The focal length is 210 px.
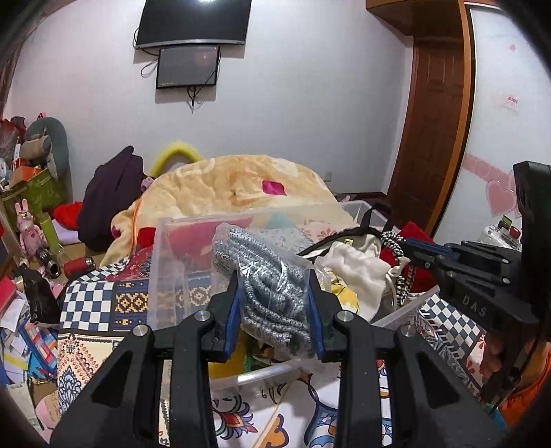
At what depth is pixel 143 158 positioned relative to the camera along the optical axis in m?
1.231

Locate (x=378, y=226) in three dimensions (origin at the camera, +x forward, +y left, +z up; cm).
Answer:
(24.5, -12.8, -0.5)

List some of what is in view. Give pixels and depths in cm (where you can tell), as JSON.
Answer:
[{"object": "clear plastic bin", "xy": [165, 272]}, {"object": "wooden door", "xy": [434, 131], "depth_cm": 149.5}, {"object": "white cloth pouch", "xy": [358, 269], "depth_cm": 15.2}, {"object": "patterned cloth", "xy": [262, 417]}]

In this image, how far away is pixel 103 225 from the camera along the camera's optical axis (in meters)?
0.530

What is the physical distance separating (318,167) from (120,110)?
167.6 centimetres

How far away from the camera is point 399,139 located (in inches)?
76.78

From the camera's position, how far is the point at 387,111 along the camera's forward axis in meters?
1.769

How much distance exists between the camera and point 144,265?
293mm

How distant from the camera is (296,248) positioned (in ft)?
0.880

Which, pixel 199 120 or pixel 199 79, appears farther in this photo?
pixel 199 120

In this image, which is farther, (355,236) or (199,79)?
(199,79)

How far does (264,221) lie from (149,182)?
2.355ft

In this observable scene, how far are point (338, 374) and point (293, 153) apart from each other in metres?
1.676

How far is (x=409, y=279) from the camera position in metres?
0.151

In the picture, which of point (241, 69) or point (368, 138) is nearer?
point (241, 69)

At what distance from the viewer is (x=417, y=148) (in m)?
1.755

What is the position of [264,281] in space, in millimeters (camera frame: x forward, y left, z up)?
(110, 6, -31)

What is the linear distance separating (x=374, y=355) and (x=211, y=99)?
1.533 meters
